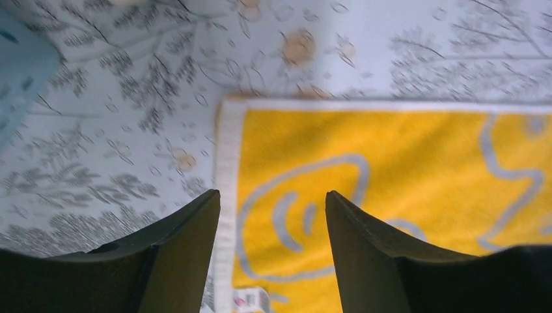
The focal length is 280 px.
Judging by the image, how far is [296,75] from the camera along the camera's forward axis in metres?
0.173

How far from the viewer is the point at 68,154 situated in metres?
0.187

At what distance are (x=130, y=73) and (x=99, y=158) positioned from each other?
2.58 inches

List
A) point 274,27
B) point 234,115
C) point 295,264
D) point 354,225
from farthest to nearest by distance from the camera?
point 295,264 → point 234,115 → point 274,27 → point 354,225

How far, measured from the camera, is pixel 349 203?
0.119m

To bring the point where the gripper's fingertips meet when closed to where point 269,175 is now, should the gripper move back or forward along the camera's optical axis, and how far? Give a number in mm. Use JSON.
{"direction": "forward", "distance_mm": 54}

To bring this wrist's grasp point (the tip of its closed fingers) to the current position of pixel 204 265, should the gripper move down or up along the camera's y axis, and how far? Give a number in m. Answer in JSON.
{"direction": "down", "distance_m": 0.025}

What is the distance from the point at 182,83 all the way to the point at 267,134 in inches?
2.44

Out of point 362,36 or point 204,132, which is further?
point 204,132

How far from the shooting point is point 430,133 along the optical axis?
0.640 ft

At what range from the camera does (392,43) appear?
168mm

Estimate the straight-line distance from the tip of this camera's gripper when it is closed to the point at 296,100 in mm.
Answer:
67

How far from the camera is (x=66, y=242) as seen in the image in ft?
0.722

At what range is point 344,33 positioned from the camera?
164 mm

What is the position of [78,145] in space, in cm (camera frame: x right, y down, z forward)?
(-13.2, -0.9, 18.5)

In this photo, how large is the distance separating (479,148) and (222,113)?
186 millimetres

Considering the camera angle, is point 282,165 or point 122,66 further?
point 282,165

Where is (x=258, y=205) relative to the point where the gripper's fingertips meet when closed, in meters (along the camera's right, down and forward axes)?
(-0.012, 0.015, 0.064)

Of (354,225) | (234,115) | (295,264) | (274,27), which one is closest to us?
(354,225)

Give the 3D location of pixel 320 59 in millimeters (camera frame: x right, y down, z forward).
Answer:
(26, -61, 170)

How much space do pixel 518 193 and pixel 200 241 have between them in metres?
0.248

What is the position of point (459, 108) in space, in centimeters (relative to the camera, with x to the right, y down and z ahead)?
(12.4, -3.4, 18.9)

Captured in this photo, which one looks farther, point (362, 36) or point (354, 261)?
point (362, 36)

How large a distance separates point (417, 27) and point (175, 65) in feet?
0.478

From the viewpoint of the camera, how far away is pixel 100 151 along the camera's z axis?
0.615 feet

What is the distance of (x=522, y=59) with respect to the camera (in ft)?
0.579

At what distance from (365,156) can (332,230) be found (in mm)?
87
